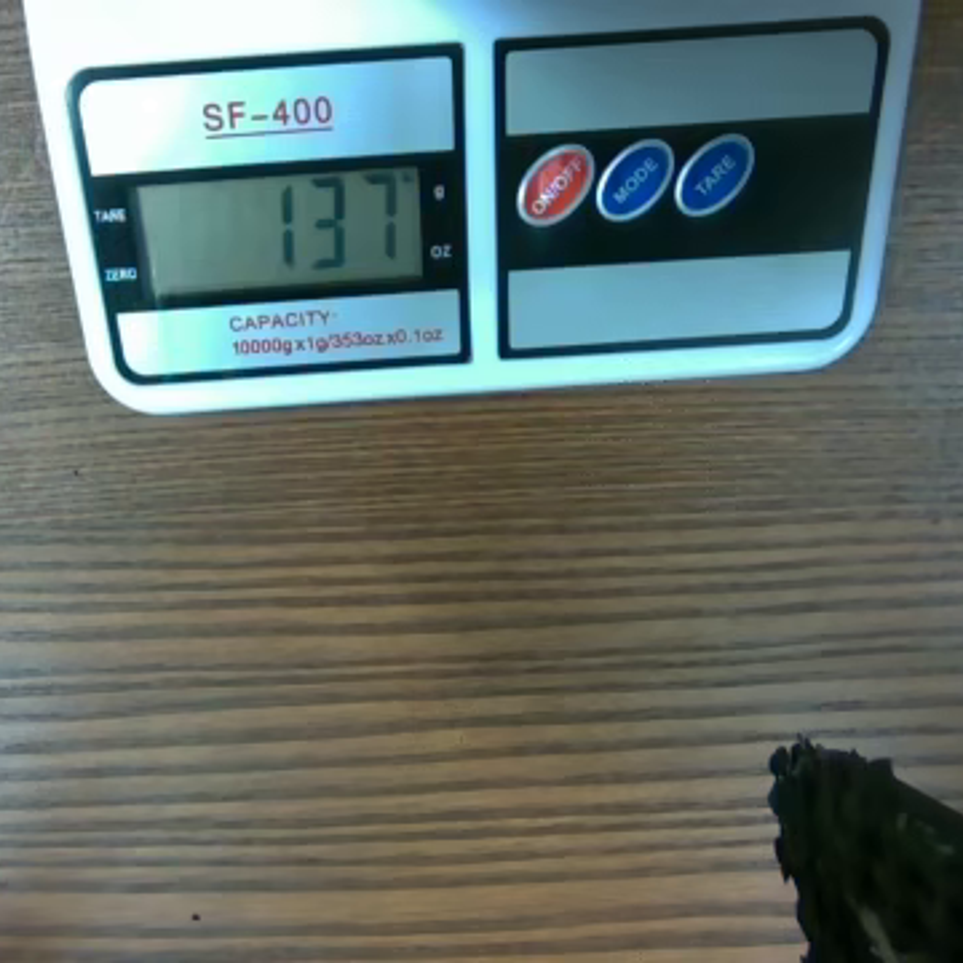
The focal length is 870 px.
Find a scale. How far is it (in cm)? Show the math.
Location: (421, 199)
Edges: (60, 207), (892, 207)
Span in the image = 892 - 60 = 832 px
Real span: about 15.1 cm
Distance = focal length * real span / span in the image = 870 * 15.1 / 832 = 15.8 cm
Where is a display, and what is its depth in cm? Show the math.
Location: (319, 228)
Edges: (142, 243), (422, 221)
Span in the image = sqrt((422 - 142)^2 + (243 - 221)^2) = 281 px
Real span: about 5.1 cm
Distance = focal length * real span / span in the image = 870 * 5.1 / 281 = 15.8 cm
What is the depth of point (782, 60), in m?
0.149
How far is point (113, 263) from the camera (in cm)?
15.9
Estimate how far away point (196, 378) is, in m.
0.167
